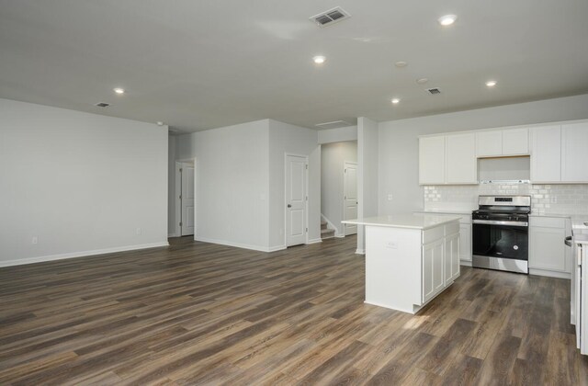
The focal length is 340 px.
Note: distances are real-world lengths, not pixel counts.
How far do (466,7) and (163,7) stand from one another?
2433 mm

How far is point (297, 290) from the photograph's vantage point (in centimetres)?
422

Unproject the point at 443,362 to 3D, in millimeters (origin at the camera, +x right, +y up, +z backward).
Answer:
(1110, -1260, -2496)

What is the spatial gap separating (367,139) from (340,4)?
4.29m

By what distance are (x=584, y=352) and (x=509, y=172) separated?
378cm

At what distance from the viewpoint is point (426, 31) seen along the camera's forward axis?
311 centimetres

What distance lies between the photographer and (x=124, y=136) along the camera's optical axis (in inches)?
274

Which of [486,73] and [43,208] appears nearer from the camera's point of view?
[486,73]

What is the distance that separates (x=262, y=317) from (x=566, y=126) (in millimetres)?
5086

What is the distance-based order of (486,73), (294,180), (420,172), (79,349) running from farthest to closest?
1. (294,180)
2. (420,172)
3. (486,73)
4. (79,349)

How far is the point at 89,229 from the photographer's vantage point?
255 inches

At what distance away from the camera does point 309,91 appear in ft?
16.2

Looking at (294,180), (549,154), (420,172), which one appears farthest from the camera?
(294,180)

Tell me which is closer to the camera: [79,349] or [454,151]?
[79,349]

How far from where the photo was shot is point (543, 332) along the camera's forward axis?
119 inches

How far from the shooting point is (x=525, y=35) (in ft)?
10.3

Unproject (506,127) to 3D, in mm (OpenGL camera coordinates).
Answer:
(3434, 1061, -5422)

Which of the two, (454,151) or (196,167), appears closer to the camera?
(454,151)

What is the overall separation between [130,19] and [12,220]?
15.2 feet

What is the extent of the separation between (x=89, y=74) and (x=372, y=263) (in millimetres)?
4200

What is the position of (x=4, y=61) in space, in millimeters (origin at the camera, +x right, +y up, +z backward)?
(-3314, 1508, -3840)

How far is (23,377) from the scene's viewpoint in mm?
2279

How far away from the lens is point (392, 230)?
11.9ft
